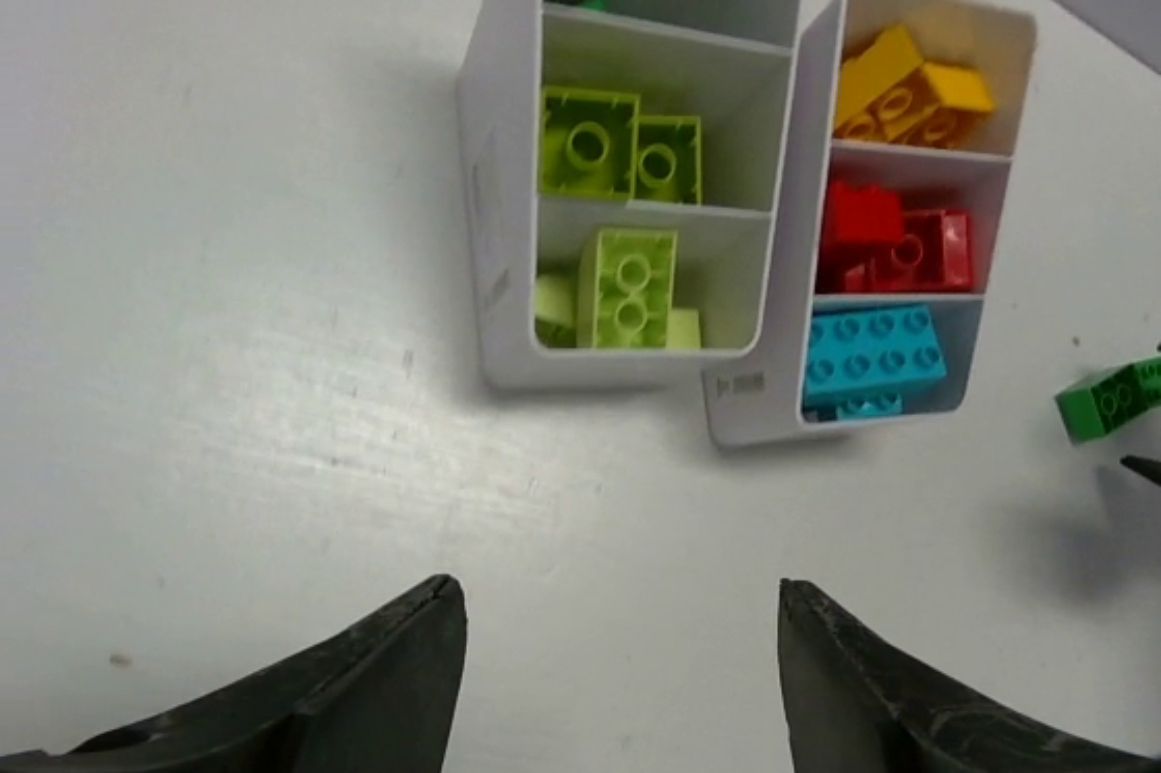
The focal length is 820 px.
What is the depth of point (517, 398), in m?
0.35
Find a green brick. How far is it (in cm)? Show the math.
Location: (587, 144)
Edges: (541, 140), (636, 146)
Apparent size = √((636 − 541)² + (146 − 140)²) = 95 px
True size ≈ 3.1 cm
Depth = focal length × true size ÷ apparent size = 820 × 3.1 ÷ 95 = 26.8 cm
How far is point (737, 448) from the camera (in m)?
0.40
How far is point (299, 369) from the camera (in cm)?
31.6
